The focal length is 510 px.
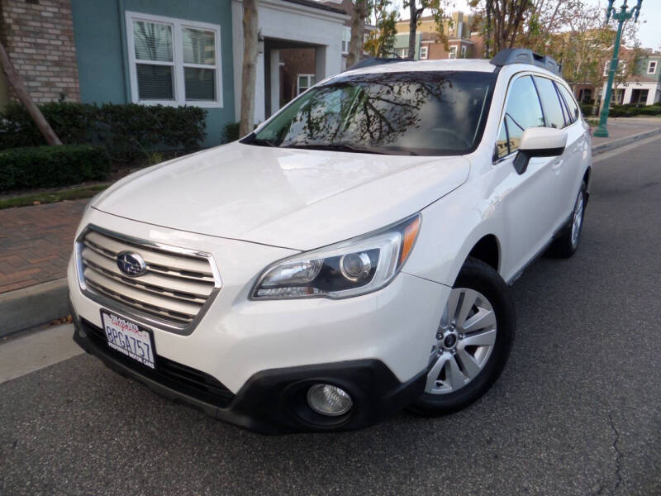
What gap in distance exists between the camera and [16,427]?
2449mm

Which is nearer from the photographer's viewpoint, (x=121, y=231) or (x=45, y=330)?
(x=121, y=231)

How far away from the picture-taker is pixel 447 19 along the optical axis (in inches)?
596

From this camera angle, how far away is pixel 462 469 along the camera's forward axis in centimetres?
219

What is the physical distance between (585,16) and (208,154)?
37050 millimetres

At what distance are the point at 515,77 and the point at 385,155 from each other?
3.92 feet

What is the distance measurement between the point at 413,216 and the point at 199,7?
10222mm

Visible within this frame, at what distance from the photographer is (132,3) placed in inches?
374

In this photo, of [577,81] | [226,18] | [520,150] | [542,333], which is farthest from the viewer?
[577,81]

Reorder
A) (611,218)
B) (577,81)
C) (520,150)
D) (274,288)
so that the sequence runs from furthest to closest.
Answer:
1. (577,81)
2. (611,218)
3. (520,150)
4. (274,288)

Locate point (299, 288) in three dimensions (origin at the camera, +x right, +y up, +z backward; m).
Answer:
(-0.11, -0.15, -1.88)

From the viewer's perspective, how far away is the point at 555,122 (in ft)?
13.6

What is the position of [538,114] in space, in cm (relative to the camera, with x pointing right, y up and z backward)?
(149, 96, -368)

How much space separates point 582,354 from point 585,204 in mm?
2735

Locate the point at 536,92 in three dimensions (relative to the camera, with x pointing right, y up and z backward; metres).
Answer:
(1.51, 1.14, -3.76)

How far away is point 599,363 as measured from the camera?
120 inches

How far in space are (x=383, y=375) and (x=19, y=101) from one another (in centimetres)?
858

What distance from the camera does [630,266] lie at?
4.81 meters

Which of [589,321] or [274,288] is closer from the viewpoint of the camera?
[274,288]

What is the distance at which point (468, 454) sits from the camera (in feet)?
7.47

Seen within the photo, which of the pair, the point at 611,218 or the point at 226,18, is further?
the point at 226,18

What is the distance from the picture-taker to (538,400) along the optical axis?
2666mm

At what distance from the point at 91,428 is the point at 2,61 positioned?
688 cm
